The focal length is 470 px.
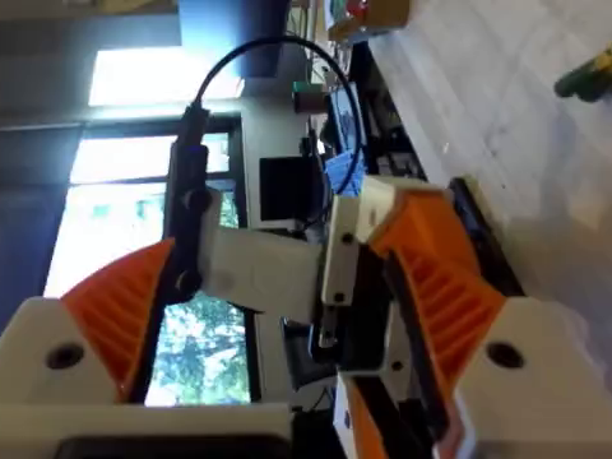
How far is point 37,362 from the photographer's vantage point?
0.104 m

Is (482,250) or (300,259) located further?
(482,250)

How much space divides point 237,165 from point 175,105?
0.639 metres

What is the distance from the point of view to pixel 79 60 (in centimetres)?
329.6

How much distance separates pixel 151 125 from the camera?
3400 mm

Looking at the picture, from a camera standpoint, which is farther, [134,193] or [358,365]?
[134,193]

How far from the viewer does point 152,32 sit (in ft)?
11.502

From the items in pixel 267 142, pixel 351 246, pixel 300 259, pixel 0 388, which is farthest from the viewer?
pixel 267 142

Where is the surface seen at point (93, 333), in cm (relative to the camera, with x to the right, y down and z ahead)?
(-5.5, 2.7, 11.7)

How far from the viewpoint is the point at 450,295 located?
0.434ft

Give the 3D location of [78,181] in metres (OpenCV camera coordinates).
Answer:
(-1.570, -0.330, 3.105)

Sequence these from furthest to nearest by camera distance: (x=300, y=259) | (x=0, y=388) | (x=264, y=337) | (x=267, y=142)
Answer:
(x=267, y=142), (x=264, y=337), (x=300, y=259), (x=0, y=388)

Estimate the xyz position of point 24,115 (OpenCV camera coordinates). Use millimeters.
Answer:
(-1937, -788, 3067)

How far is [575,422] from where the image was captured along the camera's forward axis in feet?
0.309

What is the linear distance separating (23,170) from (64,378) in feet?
10.963

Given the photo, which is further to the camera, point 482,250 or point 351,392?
point 482,250

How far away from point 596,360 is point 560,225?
103 mm

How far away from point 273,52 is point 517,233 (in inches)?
59.48

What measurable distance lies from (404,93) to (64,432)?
70.1 centimetres

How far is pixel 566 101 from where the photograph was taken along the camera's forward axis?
14.48 inches

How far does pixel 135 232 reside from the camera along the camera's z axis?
10.040ft

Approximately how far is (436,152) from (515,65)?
0.190m

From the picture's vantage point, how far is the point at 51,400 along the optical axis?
0.317 ft
